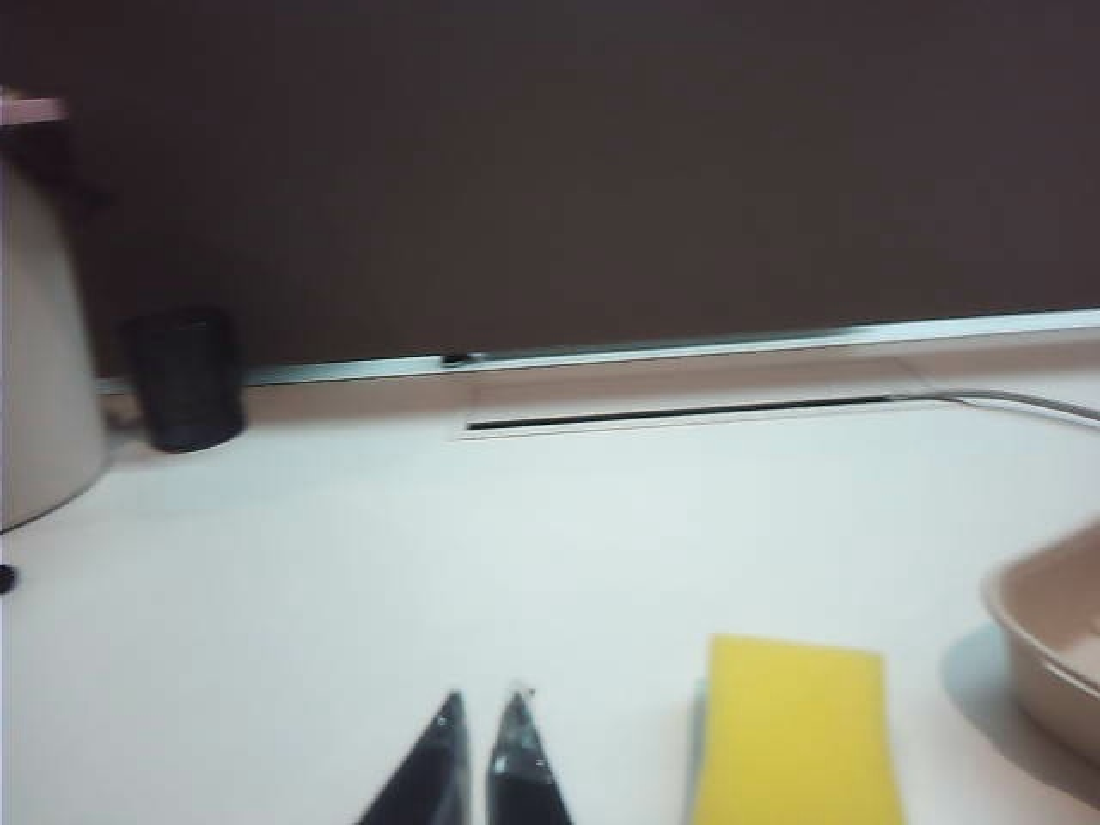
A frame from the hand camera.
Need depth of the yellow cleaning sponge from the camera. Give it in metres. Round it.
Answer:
0.27 m.
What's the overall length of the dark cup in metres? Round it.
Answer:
0.11 m.
